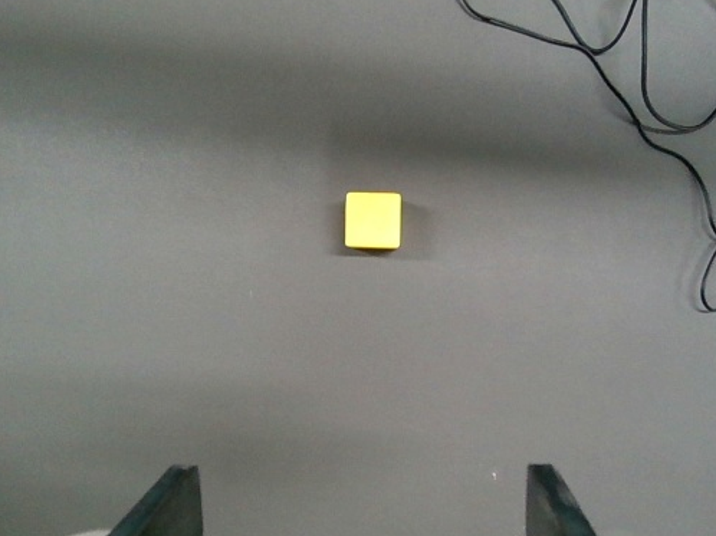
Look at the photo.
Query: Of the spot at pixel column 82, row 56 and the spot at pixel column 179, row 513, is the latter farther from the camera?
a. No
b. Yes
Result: a
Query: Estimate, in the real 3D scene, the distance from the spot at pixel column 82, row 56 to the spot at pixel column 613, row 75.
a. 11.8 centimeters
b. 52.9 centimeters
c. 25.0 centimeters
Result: b
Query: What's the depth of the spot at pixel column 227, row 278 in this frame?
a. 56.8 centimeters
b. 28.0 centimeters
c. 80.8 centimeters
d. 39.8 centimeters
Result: a
